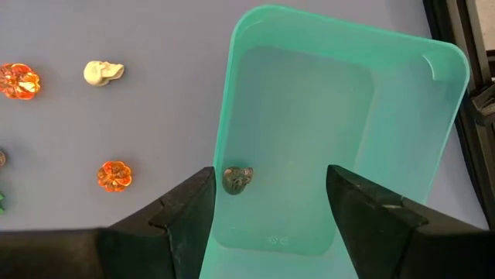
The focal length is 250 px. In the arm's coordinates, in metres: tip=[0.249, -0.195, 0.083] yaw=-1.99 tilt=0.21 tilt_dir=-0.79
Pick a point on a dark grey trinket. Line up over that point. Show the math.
Dark grey trinket: pixel (237, 180)
Going straight down, the gripper lands at: (250, 144)
Gap right in the picture ≈ -0.011 m
Gap up in the picture ≈ -0.027 m
Picture right, in the arm's axes = (cos(yaw), sin(yaw)) = (cos(-1.99), sin(-1.99)) = (-0.407, -0.913)
Picture up, in the arm's axes = (-sin(yaw), cos(yaw)) = (0.913, -0.407)
Move = gap right · picture right + gap up · picture up = -0.011 · (-0.407, -0.913) + (-0.027) · (0.913, -0.407) = (-0.020, 0.021) m
Target = tip + move = (0.249, -0.195) + (-0.020, 0.021) = (0.229, -0.174) m
Distance to move = √((-0.020)² + 0.021²) = 0.029 m
Lined up already (within 0.02 m)? 0.029 ≥ 0.02, so no
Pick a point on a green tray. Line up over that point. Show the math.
Green tray: pixel (325, 101)
Going straight down, the gripper lands at: (250, 144)
Gap right in the picture ≈ 0.057 m
Gap up in the picture ≈ 0.033 m
Picture right, in the arm's axes = (cos(yaw), sin(yaw)) = (cos(-1.99), sin(-1.99)) = (-0.407, -0.913)
Picture up, in the arm's axes = (-sin(yaw), cos(yaw)) = (0.913, -0.407)
Move = gap right · picture right + gap up · picture up = 0.057 · (-0.407, -0.913) + 0.033 · (0.913, -0.407) = (0.007, -0.065) m
Target = tip + move = (0.249, -0.195) + (0.007, -0.065) = (0.256, -0.260) m
Distance to move = √(0.007² + (-0.065)²) = 0.065 m
Lined up already (within 0.02 m)? 0.065 ≥ 0.02, so no
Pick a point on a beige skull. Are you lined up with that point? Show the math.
Beige skull: pixel (104, 73)
Going straight down, the gripper lands at: (250, 144)
Gap right in the picture ≈ -0.098 m
Gap up in the picture ≈ 0.051 m
Picture right, in the arm's axes = (cos(yaw), sin(yaw)) = (cos(-1.99), sin(-1.99)) = (-0.407, -0.913)
Picture up, in the arm's axes = (-sin(yaw), cos(yaw)) = (0.913, -0.407)
Move = gap right · picture right + gap up · picture up = -0.098 · (-0.407, -0.913) + 0.051 · (0.913, -0.407) = (0.086, 0.069) m
Target = tip + move = (0.249, -0.195) + (0.086, 0.069) = (0.335, -0.126) m
Distance to move = √(0.086² + 0.069²) = 0.110 m
Lined up (within 0.02 m)? 0.110 ≥ 0.02, so no
